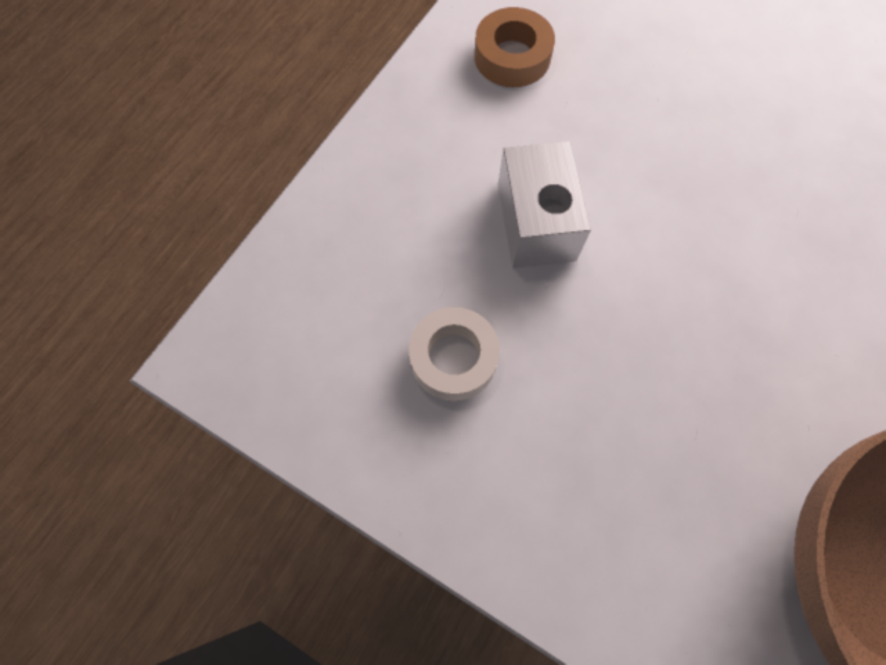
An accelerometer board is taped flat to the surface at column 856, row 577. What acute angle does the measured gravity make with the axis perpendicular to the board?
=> 0 degrees
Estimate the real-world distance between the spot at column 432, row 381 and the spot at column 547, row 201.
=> 141 millimeters
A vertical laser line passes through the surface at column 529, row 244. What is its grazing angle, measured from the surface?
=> 0 degrees
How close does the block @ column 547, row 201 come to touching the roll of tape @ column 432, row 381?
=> 47 millimeters
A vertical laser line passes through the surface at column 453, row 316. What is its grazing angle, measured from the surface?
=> 89 degrees
